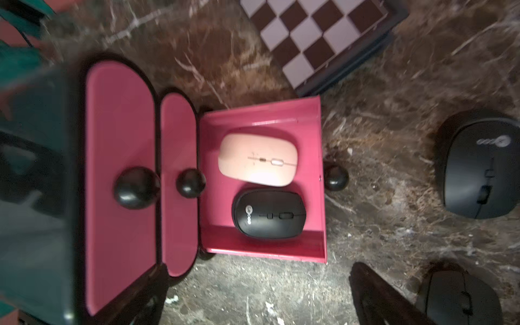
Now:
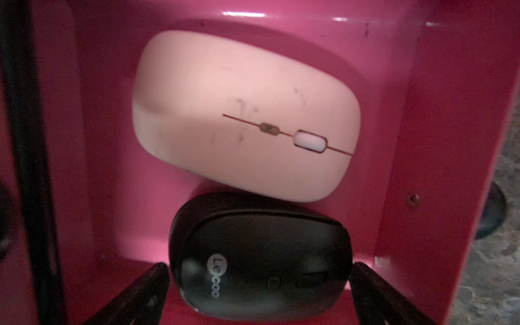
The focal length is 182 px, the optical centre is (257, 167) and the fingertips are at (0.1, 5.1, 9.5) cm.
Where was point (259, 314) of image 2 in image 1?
[266, 231]
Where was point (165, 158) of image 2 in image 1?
[229, 175]
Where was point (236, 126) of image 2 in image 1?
[252, 160]
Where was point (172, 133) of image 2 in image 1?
[231, 165]
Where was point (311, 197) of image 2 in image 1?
[281, 183]
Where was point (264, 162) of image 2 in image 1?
[262, 171]
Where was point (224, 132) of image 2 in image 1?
[248, 163]
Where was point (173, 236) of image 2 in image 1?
[232, 204]
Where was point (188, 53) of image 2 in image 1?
[236, 140]
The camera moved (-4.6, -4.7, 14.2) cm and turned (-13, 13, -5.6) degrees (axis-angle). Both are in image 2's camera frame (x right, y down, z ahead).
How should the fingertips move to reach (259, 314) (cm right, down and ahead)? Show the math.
In image 1: (266, 231)
Lens distortion: small
With the camera's turn undone = (266, 231) rotated by (13, -13, 5.6) degrees = (221, 186)
Parallax in y = 186 - 314 = -128 px
Pixels from centre = 186 - 167 = 19 px
Depth = (focal length × move down - pixels from centre × move ahead) / parallax = (182 × (-4.7) - 19 × 14.2) / (-128) = (-855.4 - 269.8) / (-128) = -1125.2 / (-128) = 8.8 cm
Right of the camera ≈ 0.1 cm
Down from the camera ≈ 6.6 cm
From the fingertips = (right, down, depth) - fingertips = (0.1, 6.6, 8.8) - (0.1, 5.1, 9.5) = (0.0, 1.5, -0.7) cm
Would closing now pinch that exact spot? maybe
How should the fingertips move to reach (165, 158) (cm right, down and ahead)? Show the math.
In image 1: (229, 175)
Lens distortion: small
With the camera's turn undone = (229, 175) rotated by (13, -13, 5.6) degrees = (185, 127)
Parallax in y = 127 - 158 = -31 px
Pixels from centre = 127 - 167 = -40 px
Depth = (focal length × move down - pixels from centre × move ahead) / parallax = (182 × (-4.7) - (-40) × 14.2) / (-31) = (-855.4 - (-568)) / (-31) = -287.4 / (-31) = 9.3 cm
Right of the camera = (x - centre x) × depth / focal length = (165 - 257) × 9.3 / 182 = -4.7 cm
Down from the camera = (y - centre y) × depth / focal length = (158 - 167) × 9.3 / 182 = -0.5 cm
From the fingertips = (right, down, depth) - fingertips = (-4.7, -0.5, 9.3) - (0.1, 5.1, 9.5) = (-4.8, -5.6, -0.2) cm
Would closing now pinch that exact spot? no
